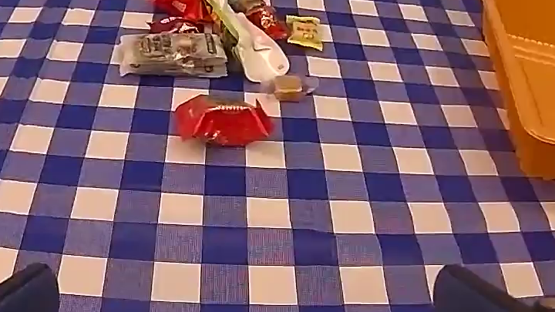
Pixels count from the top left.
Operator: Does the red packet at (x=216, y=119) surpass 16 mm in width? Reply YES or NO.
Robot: YES.
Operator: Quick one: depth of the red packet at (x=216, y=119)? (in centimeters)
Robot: 40.1 cm.
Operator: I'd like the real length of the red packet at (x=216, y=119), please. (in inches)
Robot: 2.8 in.
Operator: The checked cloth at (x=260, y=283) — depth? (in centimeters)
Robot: 33.1 cm.
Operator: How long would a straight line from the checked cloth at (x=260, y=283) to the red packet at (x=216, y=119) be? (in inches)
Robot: 4.9 in.
